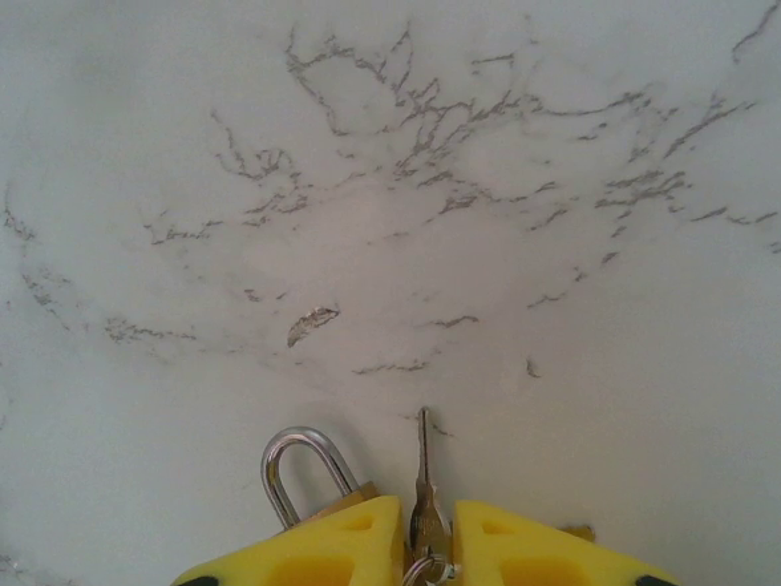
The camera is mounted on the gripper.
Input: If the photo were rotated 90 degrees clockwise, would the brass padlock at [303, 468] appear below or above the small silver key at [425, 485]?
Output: above
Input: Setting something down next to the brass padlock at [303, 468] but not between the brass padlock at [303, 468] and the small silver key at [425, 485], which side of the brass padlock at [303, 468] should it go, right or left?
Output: left
